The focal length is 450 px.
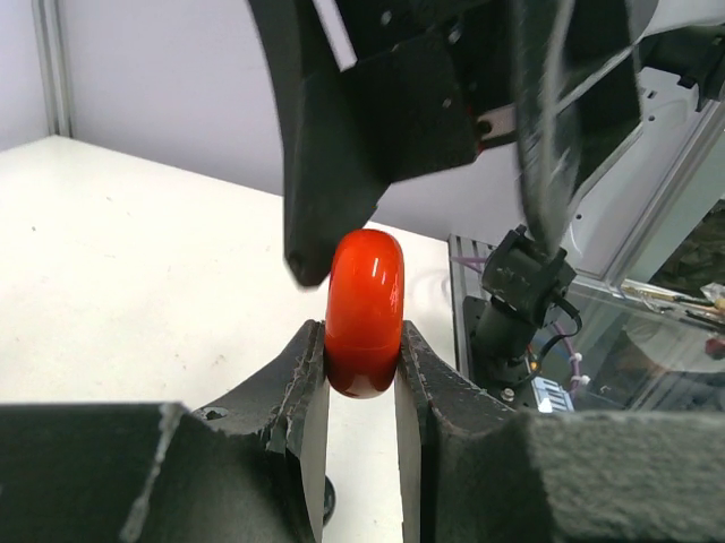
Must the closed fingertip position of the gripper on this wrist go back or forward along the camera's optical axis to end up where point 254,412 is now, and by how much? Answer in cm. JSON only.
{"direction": "back", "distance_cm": 7.6}

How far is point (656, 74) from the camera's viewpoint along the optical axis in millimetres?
403

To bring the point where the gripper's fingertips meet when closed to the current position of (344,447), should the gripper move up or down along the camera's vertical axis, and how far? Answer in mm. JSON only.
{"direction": "down", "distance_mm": 125}

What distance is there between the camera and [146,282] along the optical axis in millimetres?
487

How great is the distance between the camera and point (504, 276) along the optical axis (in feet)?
1.488

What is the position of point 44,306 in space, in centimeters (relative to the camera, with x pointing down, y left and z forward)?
(2.9, 30.5, 42.1)

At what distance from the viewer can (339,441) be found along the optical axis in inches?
14.67

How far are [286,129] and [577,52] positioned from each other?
9.1 cm

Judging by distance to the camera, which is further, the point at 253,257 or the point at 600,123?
the point at 253,257

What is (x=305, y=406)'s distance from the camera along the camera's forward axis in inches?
3.33

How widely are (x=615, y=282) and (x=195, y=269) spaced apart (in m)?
0.700

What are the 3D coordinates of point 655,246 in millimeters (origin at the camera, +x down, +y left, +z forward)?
(-53, -520, 782)

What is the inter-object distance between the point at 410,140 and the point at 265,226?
0.508 metres

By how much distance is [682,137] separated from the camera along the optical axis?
676 millimetres

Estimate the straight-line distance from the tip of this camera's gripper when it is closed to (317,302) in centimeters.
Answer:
38.4

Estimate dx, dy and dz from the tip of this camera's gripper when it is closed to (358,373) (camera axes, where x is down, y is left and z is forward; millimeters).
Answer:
(7, 1, -36)

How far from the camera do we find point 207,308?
0.475 metres

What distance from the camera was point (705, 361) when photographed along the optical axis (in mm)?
645

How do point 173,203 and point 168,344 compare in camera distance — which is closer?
point 168,344

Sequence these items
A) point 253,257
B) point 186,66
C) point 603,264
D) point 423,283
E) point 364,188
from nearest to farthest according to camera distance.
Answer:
point 364,188 → point 253,257 → point 423,283 → point 186,66 → point 603,264

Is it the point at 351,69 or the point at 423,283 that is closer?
the point at 351,69

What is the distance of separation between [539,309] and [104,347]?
41.9cm

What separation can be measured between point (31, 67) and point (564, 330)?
0.899 metres

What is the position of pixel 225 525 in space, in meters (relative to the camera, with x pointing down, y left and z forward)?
(0.029, 0.016, 0.052)

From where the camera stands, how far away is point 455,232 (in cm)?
80.0

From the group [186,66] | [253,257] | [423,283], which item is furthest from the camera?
[186,66]
